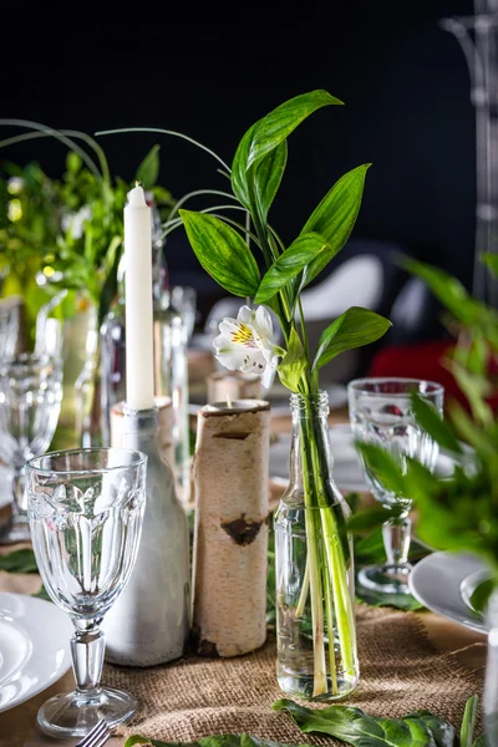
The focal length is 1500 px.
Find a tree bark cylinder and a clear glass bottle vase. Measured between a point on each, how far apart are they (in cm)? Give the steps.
Tree bark cylinder: pixel (230, 527), depth ≈ 109.4 cm
Clear glass bottle vase: pixel (314, 567), depth ≈ 101.3 cm
Difference in the image plane ≈ 6.0 cm
Depth difference = 109.4 - 101.3 = 8.1 cm
Total distance = √(difference in the image plane² + depth difference²) = √(6.0² + 8.1²) = 10.1 cm
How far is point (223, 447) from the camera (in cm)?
108.7
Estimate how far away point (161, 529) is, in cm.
108.8
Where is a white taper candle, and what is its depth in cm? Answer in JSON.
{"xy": [137, 300], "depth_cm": 109.9}
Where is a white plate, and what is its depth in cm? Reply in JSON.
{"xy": [340, 460], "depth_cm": 165.4}
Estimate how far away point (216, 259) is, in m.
1.016
